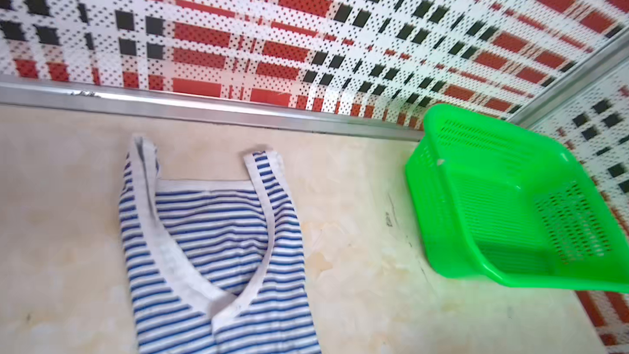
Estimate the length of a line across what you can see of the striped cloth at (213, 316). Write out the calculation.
Physical span ≈ 17.4 cm
Endpoints: (137, 337), (305, 291)
Span in pixels = √((305 - 137)² + (337 - 291)²) = 174 px
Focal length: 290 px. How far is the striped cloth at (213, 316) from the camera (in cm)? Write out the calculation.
Distance = focal length · physical span / span in pixels = 290 · 17.4 / 174 = 29.0 cm
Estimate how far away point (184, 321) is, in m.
0.28
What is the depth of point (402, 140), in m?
0.54
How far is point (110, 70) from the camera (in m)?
0.38
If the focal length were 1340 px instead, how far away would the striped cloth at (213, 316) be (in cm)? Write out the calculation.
Distance = focal length · physical span / span in pixels = 1340 · 17.4 / 174 = 134.0 cm
